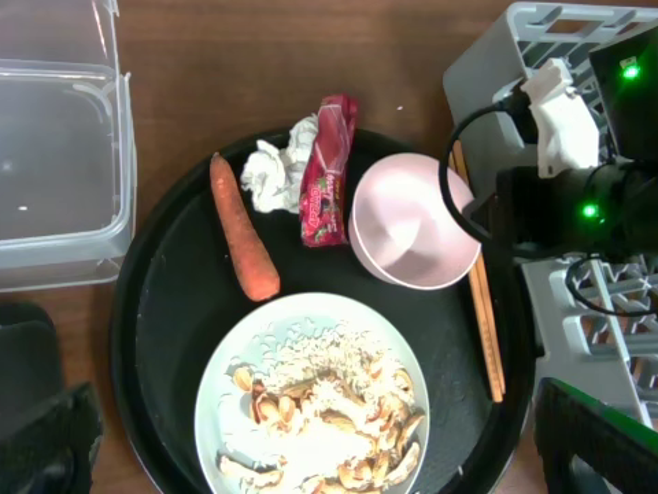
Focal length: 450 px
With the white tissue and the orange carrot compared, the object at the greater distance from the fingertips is the white tissue.
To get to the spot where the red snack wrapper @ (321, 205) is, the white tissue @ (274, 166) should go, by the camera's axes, 1.6 inches right, 1.3 inches down and 0.1 inches forward.
